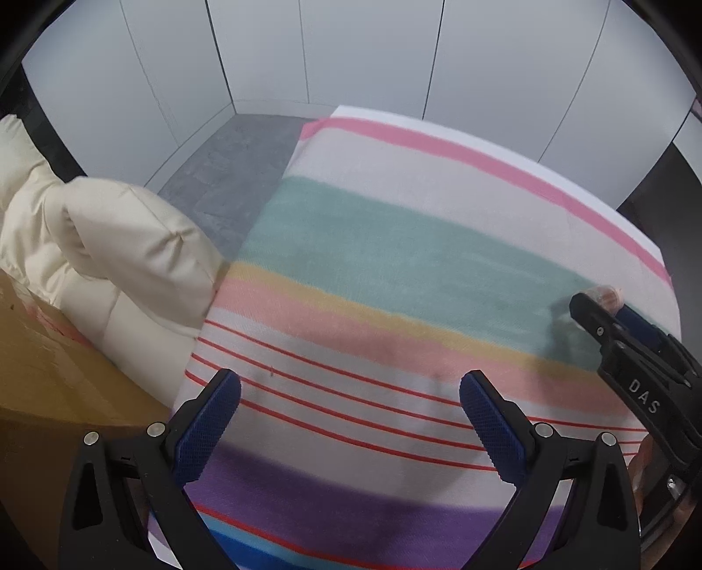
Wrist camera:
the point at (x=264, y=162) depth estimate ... 86.0 cm
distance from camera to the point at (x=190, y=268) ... 14.7 cm
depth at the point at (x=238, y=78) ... 83.2 cm
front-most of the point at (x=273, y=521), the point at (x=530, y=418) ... The point at (x=273, y=521)
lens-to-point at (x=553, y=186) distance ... 21.5 cm
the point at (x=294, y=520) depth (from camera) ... 11.3 cm
